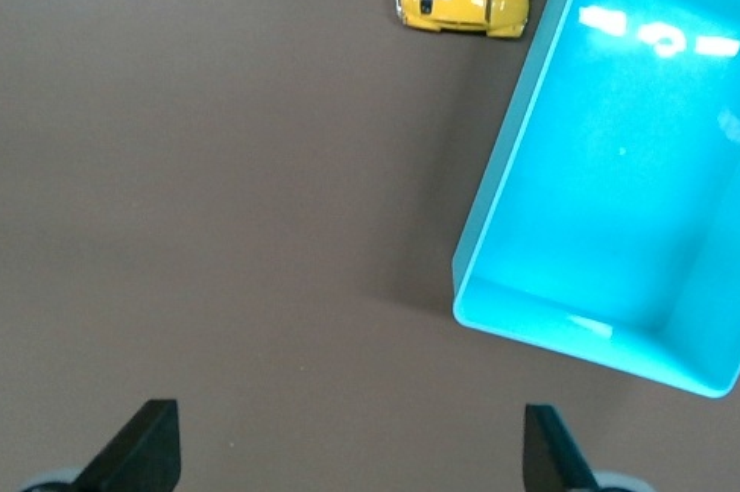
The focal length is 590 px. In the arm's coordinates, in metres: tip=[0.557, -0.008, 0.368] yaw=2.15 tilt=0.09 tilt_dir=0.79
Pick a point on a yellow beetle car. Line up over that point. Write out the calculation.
Yellow beetle car: at (462, 5)
Where the gripper would land: (371, 187)
Gap right in the image ≈ 0.075 m
Gap up in the image ≈ 0.152 m
Image right, in the arm's axes = (cos(yaw), sin(yaw)) = (cos(2.15), sin(2.15)) = (-0.547, 0.837)
Image up, in the arm's axes = (-sin(yaw), cos(yaw)) = (-0.837, -0.547)
Move = gap right * image right + gap up * image up = 0.075 * (-0.547, 0.837) + 0.152 * (-0.837, -0.547) = (-0.168, -0.020) m
Target = tip + move = (0.557, -0.008) + (-0.168, -0.020) = (0.389, -0.028) m
Distance to move = sqrt((-0.168)^2 + (-0.020)^2) = 0.169 m
Lined up to begin with (within 0.02 m)? 0.169 >= 0.02, so no
